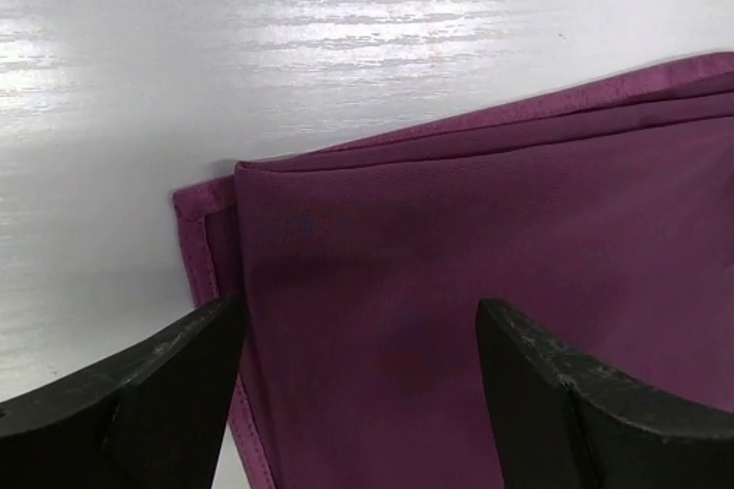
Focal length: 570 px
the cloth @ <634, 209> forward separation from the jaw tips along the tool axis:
0.070 meters
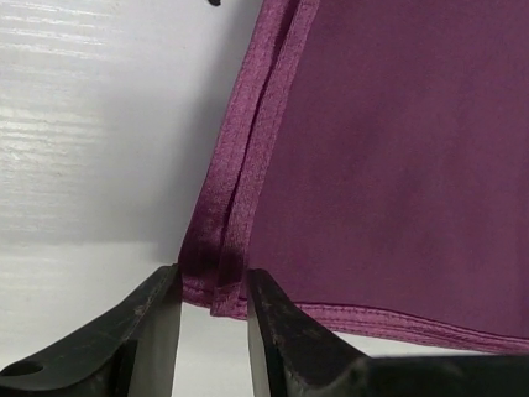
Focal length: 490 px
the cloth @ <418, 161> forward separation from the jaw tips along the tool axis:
0.033 meters
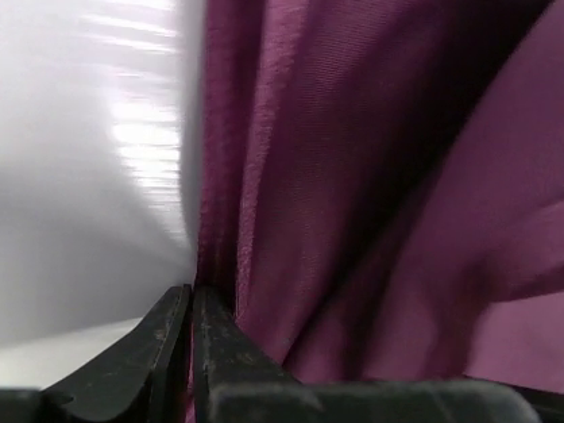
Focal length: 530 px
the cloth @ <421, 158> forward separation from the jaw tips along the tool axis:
0.023 meters
